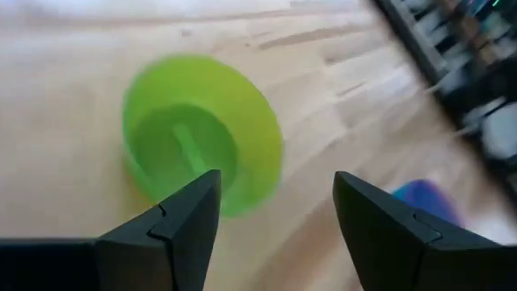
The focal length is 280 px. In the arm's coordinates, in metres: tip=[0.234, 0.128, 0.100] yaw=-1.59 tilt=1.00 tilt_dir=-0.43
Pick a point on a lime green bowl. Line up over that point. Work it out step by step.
Lime green bowl: pixel (197, 142)
Spot straight below the gripper: (181, 237)
Error right in the image ≈ 0.003 m
Error up in the image ≈ 0.076 m
Image right, in the arm's axes = (cos(yaw), sin(yaw)) = (cos(-1.59), sin(-1.59)) = (-0.019, -1.000)
Image up, in the arm's axes = (-sin(yaw), cos(yaw)) = (1.000, -0.019)
Move = error right × image right + error up × image up = 0.003 × (-0.019, -1.000) + 0.076 × (1.000, -0.019) = (0.076, -0.004) m
Target = tip + move = (0.234, 0.128) + (0.076, -0.004) = (0.310, 0.124) m
Distance to move = √(0.076² + (-0.004)²) = 0.076 m
Lined up already (within 0.02 m)? 0.076 ≥ 0.02, so no
